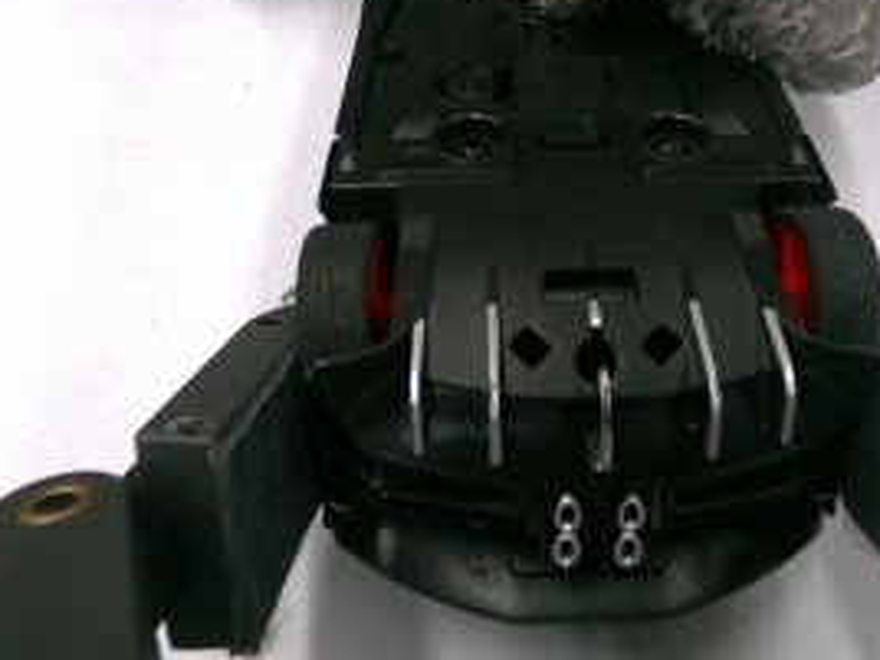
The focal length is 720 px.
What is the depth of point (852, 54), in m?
0.095
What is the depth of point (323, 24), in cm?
15.9
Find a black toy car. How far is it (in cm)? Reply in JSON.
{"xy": [589, 284], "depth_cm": 7.7}
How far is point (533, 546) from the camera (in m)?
0.072
